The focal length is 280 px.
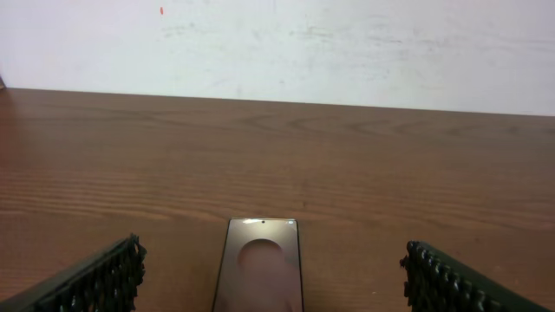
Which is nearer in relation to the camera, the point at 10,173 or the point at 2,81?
the point at 10,173

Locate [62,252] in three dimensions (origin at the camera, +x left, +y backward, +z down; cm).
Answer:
(21.2, -27.3, 9.4)

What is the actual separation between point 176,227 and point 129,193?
0.087 m

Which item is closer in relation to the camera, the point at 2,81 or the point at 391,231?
the point at 391,231

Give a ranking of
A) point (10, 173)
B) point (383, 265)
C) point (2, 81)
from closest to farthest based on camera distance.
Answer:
point (383, 265) < point (10, 173) < point (2, 81)

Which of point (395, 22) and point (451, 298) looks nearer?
point (451, 298)

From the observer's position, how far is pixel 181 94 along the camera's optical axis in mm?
598

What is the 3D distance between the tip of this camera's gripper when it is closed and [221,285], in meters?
0.188

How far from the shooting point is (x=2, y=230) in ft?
0.951

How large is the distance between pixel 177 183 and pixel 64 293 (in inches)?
12.56

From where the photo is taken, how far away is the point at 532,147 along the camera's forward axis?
508 mm

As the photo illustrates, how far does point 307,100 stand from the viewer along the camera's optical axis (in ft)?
1.985

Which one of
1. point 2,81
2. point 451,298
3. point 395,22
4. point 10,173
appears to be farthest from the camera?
point 2,81

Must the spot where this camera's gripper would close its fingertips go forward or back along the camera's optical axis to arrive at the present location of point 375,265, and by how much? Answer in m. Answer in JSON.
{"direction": "forward", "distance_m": 0.188}

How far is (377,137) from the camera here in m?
0.507

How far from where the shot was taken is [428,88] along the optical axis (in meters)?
0.594

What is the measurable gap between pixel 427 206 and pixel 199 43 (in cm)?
48.2

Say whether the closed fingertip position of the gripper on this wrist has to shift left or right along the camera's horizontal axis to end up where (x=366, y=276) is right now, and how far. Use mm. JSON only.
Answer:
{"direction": "right", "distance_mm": 85}

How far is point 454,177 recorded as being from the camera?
1.374 feet

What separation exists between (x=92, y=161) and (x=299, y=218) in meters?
0.302

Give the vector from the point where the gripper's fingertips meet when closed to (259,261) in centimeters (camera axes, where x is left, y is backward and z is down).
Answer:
(1.9, -18.4, 7.0)

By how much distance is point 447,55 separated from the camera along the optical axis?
557 millimetres

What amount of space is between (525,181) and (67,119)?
29.71 inches

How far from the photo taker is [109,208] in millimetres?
323

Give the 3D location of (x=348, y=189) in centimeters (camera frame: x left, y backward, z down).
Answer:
(-9.3, -38.1, 4.4)

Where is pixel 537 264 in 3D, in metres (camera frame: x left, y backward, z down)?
(-0.273, -0.296, 0.115)

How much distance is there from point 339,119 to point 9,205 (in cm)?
50.7
